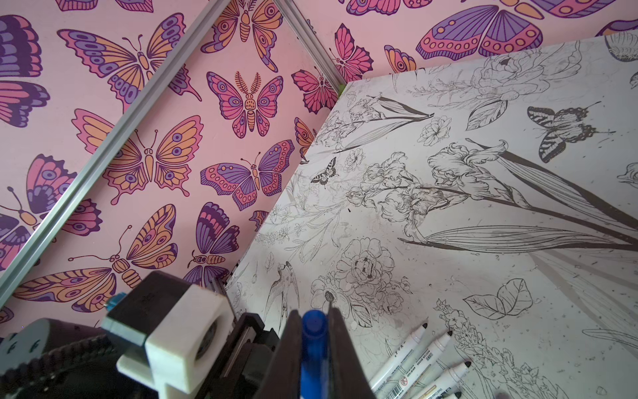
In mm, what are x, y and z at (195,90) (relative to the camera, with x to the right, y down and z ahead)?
(-291, -241, 560)

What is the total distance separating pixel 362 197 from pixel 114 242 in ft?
1.944

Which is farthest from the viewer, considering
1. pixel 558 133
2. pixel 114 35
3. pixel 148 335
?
pixel 114 35

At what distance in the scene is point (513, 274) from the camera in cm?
26.4

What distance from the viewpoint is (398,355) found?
0.955 feet

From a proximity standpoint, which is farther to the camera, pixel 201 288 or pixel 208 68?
pixel 208 68

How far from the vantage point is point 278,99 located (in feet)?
2.236

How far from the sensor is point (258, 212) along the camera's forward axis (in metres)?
0.731

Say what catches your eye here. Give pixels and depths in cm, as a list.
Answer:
- blue pen cap (313, 345): 8.5 cm

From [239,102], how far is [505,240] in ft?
2.076

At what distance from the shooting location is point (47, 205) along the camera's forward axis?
0.464 m

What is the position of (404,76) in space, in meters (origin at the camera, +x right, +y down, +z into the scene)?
(0.229, -0.274, 0.559)

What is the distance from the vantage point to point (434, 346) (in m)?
0.270

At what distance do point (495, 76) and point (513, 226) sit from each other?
0.270 m

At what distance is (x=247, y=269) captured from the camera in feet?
2.002

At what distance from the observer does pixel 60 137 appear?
0.452 m

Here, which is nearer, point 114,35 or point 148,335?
point 148,335

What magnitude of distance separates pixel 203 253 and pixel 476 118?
0.723m
